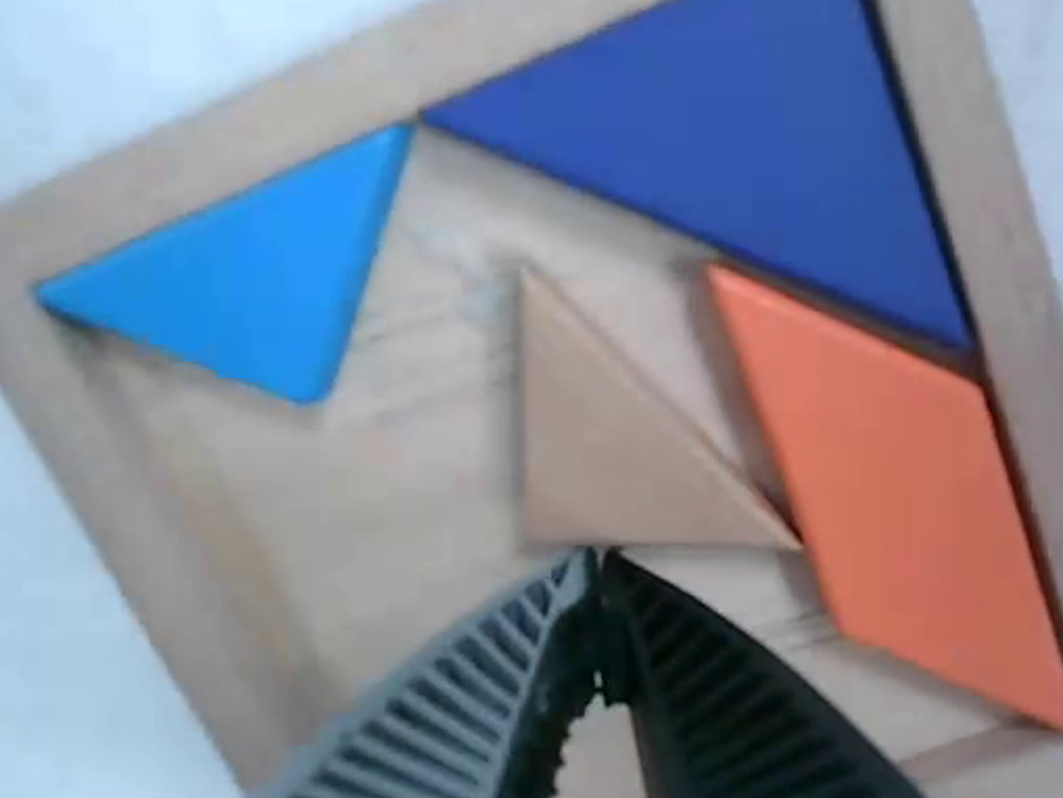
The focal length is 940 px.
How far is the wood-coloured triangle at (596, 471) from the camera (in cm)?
11.9
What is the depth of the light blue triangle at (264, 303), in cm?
10.4
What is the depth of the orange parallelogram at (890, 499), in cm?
10.8
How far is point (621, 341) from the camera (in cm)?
11.3
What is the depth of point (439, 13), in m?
0.10
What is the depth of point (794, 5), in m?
0.10
